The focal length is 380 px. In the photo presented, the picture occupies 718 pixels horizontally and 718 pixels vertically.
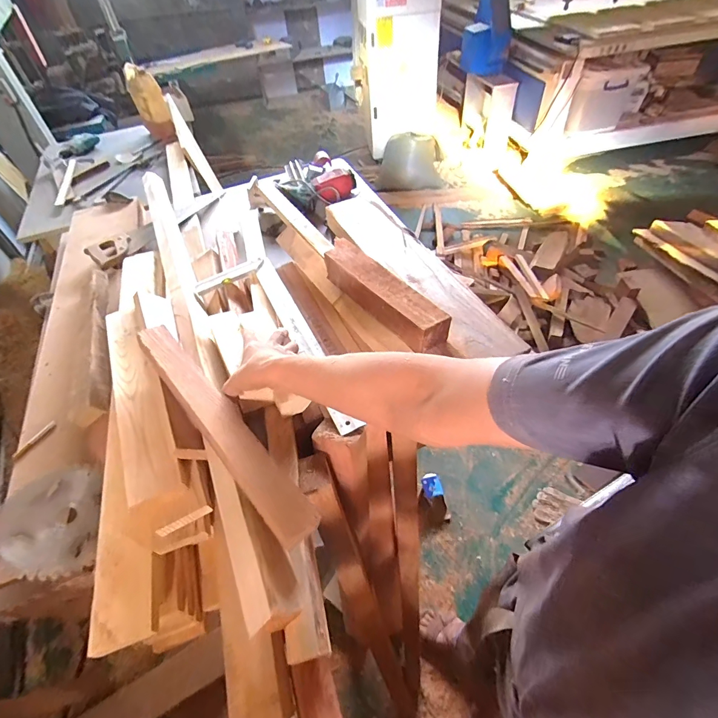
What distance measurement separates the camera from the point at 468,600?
124.7cm

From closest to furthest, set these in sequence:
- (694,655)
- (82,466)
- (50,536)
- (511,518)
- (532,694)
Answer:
(694,655), (532,694), (50,536), (82,466), (511,518)

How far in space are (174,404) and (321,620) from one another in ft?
1.188

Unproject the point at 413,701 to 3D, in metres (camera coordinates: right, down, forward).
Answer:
(0.152, 0.959, 1.062)

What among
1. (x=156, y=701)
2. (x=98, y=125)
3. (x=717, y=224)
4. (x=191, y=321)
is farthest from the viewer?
(x=98, y=125)

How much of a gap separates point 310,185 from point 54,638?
1.705 m

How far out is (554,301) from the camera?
2002 millimetres

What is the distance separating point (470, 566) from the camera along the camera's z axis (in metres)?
1.309

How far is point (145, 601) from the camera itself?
47.3 centimetres

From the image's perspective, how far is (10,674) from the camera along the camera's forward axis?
1124 mm

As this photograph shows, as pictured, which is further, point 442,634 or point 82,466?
point 442,634

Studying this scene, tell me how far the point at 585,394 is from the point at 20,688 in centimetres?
173.7

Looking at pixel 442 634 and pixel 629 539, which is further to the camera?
pixel 442 634

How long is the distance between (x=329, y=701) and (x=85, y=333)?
0.820 m

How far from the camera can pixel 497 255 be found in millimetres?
2321

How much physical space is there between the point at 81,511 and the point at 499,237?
102.23 inches

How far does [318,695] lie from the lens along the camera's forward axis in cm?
40.8

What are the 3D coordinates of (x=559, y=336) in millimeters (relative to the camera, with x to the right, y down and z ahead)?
(995, -110, 1881)

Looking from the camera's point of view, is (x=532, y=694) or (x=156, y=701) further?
(x=156, y=701)

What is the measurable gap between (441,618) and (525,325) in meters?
1.391

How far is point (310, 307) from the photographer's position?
789 millimetres

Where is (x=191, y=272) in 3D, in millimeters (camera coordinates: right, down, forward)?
(-390, -202, 883)

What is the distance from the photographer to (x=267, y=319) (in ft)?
2.281
